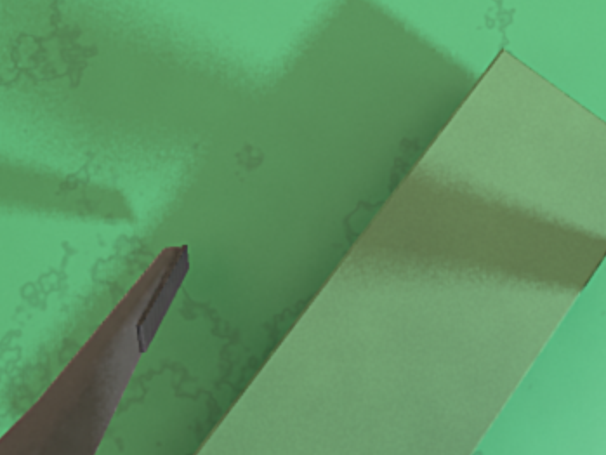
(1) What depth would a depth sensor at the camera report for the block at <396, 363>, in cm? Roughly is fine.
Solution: Around 15 cm.
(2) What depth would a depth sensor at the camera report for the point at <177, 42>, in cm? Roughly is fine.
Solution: Around 19 cm.
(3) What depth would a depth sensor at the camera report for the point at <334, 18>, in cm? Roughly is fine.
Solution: Around 19 cm.
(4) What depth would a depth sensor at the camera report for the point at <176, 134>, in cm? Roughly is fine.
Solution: Around 18 cm.
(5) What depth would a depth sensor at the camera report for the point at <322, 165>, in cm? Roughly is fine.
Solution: Around 18 cm.
